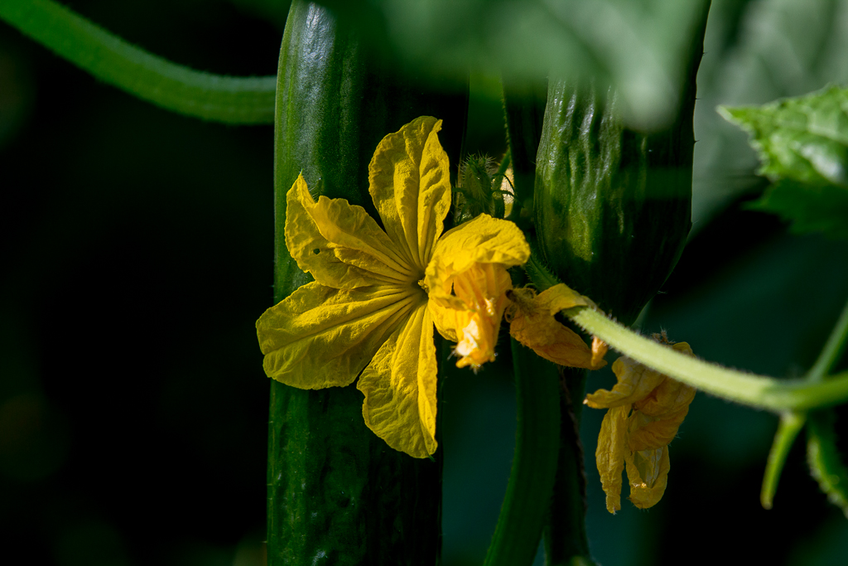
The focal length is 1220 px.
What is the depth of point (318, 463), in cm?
34.4
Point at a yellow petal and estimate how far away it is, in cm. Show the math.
Pixel: (330, 331)
Opposite edges: (265, 356), (426, 297)
Apparent size = sqrt((426 - 265)^2 + (356 - 297)^2) = 171 px
Actual size ≈ 4.4 cm
Depth = focal length * actual size / apparent size = 1220 * 4.4 / 171 = 31.4 cm
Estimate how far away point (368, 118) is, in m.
0.331
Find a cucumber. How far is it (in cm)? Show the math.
Pixel: (614, 193)
Opposite edges: (607, 311), (704, 2)
Apparent size = sqrt((704 - 607)^2 + (311 - 2)^2) = 324 px
Actual size ≈ 7.9 cm
Depth = focal length * actual size / apparent size = 1220 * 7.9 / 324 = 29.7 cm
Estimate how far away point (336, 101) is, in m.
0.333
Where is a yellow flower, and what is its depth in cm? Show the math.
Pixel: (391, 287)
Opposite edges: (365, 423), (439, 122)
Apparent size = sqrt((439 - 365)^2 + (423 - 122)^2) = 310 px
Actual size ≈ 7.8 cm
Depth = focal length * actual size / apparent size = 1220 * 7.8 / 310 = 30.7 cm
